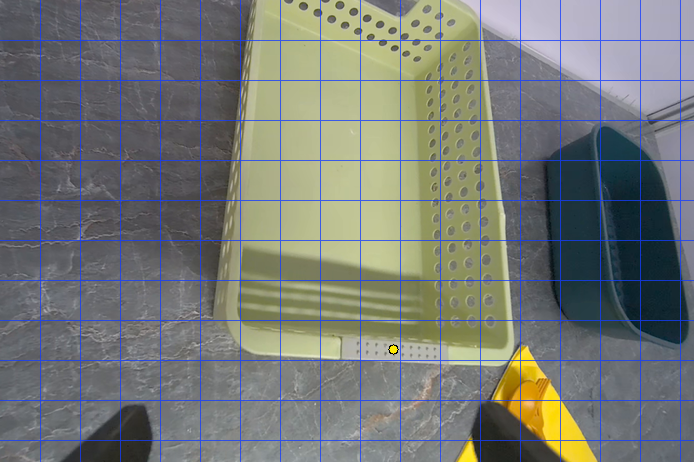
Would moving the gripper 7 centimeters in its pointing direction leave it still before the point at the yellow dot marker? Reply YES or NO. YES
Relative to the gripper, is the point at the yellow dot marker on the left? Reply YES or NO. NO
